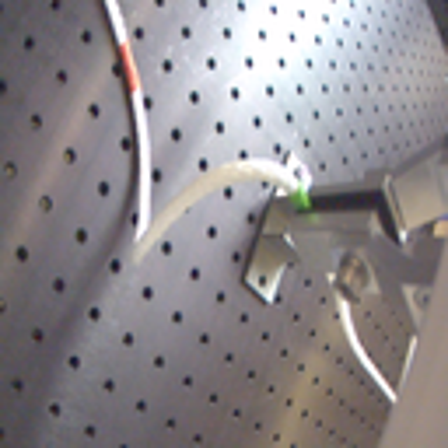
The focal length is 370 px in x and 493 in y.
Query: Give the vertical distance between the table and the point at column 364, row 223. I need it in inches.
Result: 5.8 in.
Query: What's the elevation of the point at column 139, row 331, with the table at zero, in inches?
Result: 0.0 in.
